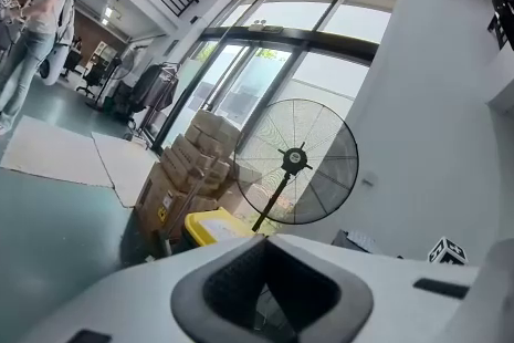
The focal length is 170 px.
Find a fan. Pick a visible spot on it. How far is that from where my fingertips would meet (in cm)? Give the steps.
Where the fingertips would meet: pixel (276, 232), depth: about 11.0 cm
Fan: pixel (296, 165), depth: about 102.8 cm
Ahead = object depth - fingertip depth = 102.8 - 11.0 = 91.8 cm
Right of the fingertips: about 18.9 cm
Down from the fingertips: about 0.6 cm
Straight-line distance = sqrt(ahead^2 + right^2 + down^2) = sqrt(91.8^2 + 18.9^2 + 0.6^2) = 93.7 cm
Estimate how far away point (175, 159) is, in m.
1.157
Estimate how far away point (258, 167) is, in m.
1.166
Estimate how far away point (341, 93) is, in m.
1.746
